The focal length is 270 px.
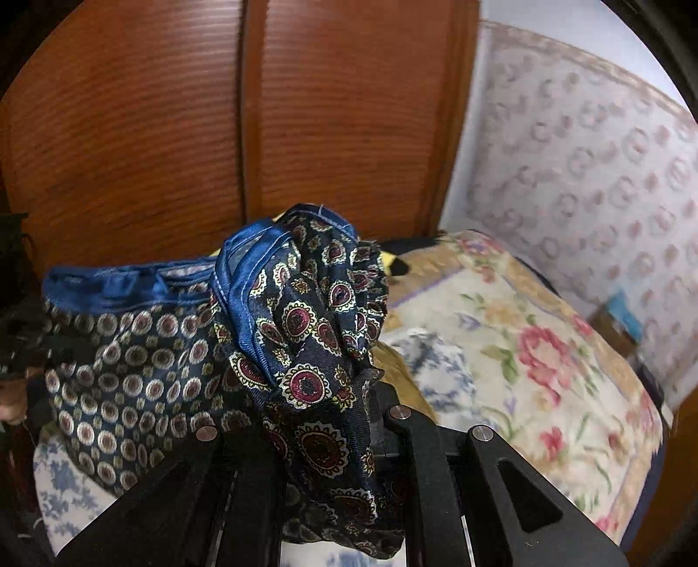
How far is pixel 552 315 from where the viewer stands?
73.7 cm

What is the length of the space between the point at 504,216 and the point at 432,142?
1.042m

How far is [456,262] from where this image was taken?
0.847 metres

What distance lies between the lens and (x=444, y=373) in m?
0.480

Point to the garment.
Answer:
[305, 349]

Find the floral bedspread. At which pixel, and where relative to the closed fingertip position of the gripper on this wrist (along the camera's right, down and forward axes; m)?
[545,371], offset (0.566, 0.194, 0.442)

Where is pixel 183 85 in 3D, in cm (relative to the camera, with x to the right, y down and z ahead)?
(-34.5, -44.3, 38.0)

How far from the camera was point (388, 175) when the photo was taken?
849 millimetres

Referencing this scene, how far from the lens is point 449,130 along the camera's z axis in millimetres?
845

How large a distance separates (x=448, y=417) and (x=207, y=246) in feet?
2.340

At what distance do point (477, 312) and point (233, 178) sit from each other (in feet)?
2.510

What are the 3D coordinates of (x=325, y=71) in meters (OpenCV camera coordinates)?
(-0.044, -0.545, 0.510)

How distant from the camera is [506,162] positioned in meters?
1.383

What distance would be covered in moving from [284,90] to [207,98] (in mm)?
182

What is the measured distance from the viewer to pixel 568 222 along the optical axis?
1.146 metres

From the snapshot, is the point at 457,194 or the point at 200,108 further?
the point at 457,194

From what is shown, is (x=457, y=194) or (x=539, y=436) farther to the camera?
(x=457, y=194)

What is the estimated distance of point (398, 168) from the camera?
0.851m

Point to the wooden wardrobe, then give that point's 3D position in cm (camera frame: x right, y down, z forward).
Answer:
[217,130], at (-29.1, -37.0, 49.9)

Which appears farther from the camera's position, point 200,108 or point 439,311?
point 439,311
